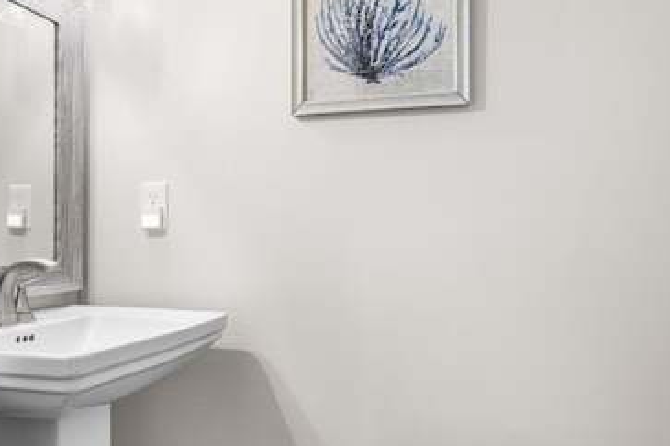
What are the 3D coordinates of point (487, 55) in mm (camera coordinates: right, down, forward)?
(346, -381, 1582)

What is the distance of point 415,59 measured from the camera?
5.31 ft

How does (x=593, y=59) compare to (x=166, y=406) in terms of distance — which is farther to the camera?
(x=166, y=406)

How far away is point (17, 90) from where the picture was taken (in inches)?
65.0

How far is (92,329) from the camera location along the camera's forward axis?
167 centimetres

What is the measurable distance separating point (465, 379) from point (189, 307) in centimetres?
73

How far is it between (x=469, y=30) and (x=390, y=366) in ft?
2.64

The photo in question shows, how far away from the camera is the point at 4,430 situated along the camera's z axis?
1356 millimetres

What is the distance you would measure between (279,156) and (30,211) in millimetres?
645

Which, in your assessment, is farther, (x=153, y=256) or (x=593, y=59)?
(x=153, y=256)

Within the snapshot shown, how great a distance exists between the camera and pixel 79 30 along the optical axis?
185 centimetres

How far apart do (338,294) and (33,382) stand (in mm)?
758

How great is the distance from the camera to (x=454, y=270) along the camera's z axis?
1.60 m

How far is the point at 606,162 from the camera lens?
1.50 m

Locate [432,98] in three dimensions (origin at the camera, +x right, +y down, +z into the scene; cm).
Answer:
(22, -29, 160)

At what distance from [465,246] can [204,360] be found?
739 millimetres

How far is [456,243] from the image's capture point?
1.60m

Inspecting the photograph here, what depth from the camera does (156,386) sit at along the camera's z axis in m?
1.82

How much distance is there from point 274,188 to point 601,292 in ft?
2.62

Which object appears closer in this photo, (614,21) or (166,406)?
(614,21)

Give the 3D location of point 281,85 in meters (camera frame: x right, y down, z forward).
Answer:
(-0.14, -0.35, 1.72)
